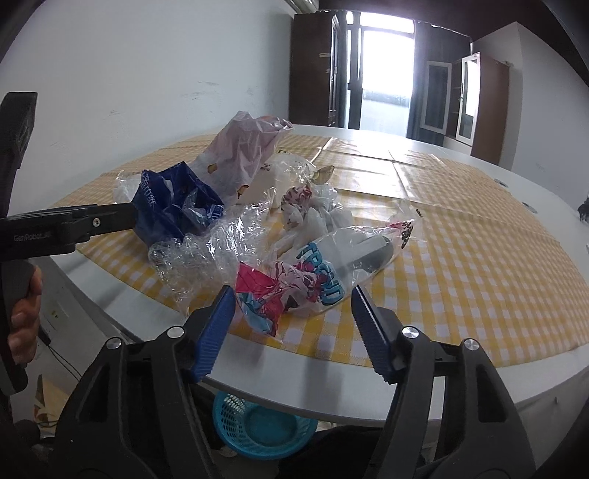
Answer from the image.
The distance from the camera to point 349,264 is 16.8 centimeters.
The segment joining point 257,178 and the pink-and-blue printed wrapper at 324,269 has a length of 14.0 centimeters.
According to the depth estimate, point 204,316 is 8.7 centimeters from the camera.
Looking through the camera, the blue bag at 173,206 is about 19.5 centimeters away.
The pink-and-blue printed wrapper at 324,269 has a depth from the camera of 16.0 centimeters.
